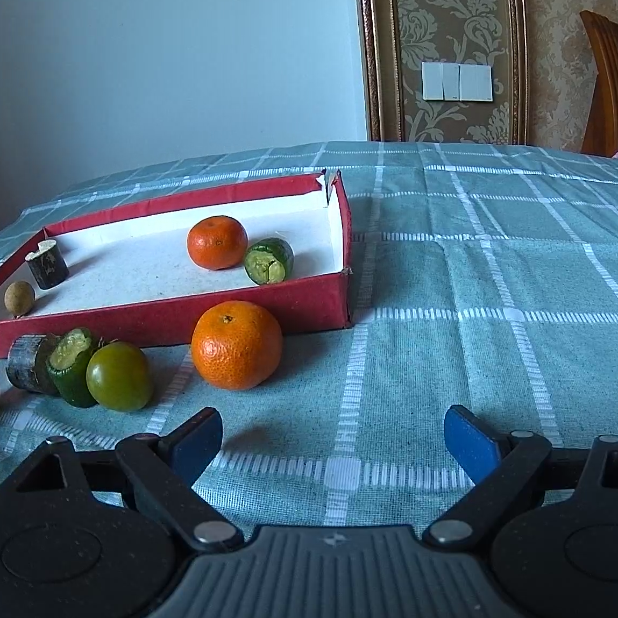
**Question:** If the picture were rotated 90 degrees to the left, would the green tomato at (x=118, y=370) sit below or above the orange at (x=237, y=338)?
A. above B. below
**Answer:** B

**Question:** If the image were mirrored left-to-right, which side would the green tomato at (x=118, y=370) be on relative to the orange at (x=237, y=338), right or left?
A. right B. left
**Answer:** A

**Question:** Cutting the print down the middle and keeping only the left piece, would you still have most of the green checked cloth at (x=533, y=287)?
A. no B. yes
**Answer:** A

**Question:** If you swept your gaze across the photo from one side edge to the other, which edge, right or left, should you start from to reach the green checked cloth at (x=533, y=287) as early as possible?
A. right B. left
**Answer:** A

